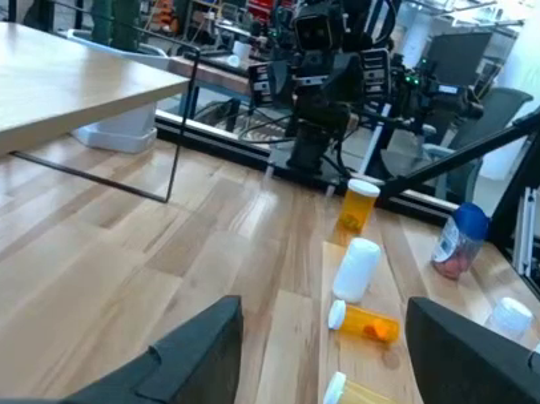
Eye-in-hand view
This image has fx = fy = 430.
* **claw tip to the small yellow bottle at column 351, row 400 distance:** 22.6 cm
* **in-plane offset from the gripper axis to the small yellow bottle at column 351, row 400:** 3.1 cm to the right; 15.9 cm down
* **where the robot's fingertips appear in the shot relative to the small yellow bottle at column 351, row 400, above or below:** above
